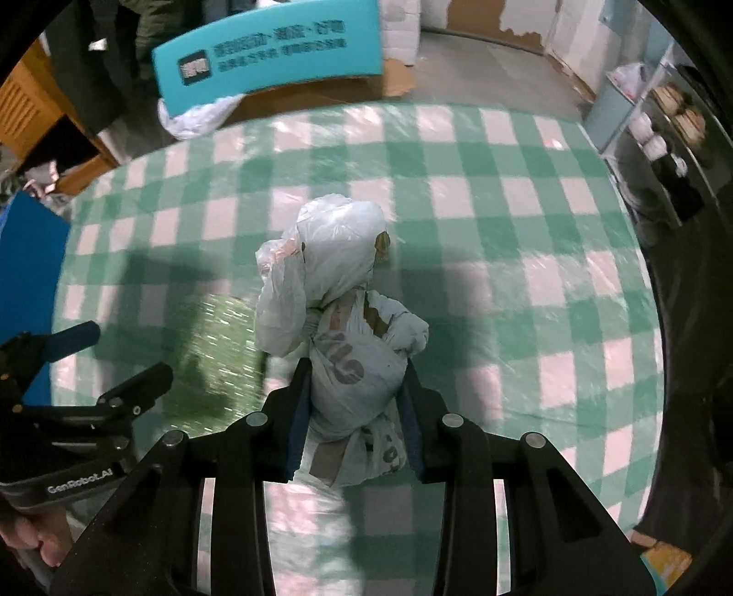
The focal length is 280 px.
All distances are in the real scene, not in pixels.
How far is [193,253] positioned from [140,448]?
0.550 feet

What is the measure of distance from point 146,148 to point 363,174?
0.75 metres

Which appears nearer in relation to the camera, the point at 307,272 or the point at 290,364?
the point at 307,272

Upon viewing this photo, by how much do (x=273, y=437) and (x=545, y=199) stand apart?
0.24 m

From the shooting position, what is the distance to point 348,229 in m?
0.12

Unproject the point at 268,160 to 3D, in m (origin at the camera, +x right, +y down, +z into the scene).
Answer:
(-0.070, -0.110, 0.203)

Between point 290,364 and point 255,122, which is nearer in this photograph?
point 290,364

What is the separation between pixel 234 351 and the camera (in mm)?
177

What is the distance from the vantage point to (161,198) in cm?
20.6

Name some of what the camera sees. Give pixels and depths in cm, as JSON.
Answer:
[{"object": "checked worktop", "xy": [527, 257], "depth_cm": 17.4}, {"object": "knotted white plastic bag", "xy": [338, 312], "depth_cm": 11.3}]

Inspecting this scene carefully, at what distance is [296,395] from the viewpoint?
0.298 feet

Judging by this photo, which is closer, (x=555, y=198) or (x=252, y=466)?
(x=252, y=466)

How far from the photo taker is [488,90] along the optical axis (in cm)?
73.2

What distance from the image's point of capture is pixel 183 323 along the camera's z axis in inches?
7.18

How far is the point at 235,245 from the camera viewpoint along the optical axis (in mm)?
196

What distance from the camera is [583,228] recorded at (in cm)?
16.7

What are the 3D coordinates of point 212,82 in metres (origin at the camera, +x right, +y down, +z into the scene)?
(-0.213, -0.319, 0.291)

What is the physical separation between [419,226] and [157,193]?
0.24m
